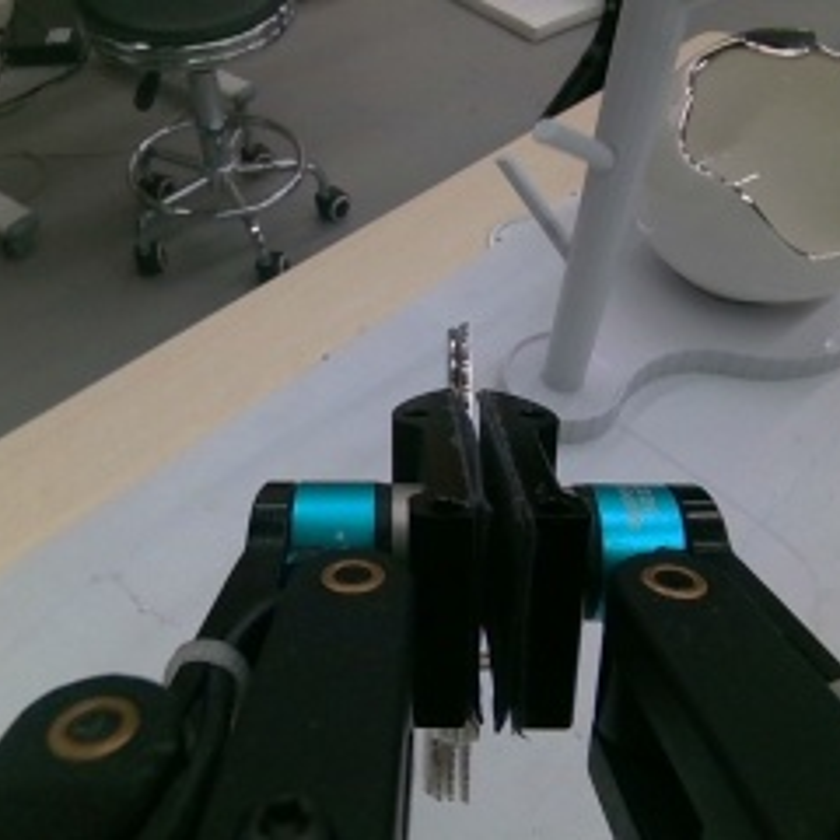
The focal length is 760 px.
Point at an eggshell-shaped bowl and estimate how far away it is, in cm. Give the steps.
Location: (789, 173)
Opposite edges: (744, 297), (834, 54)
Size in pixels = √((834 − 744)² + (297 − 54)²) = 259 px
True size ≈ 13.0 cm
Depth = focal length × true size ÷ size in pixels = 760 × 13.0 ÷ 259 = 38.1 cm
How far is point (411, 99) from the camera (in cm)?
175.5
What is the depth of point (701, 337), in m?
0.377
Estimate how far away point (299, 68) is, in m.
1.836
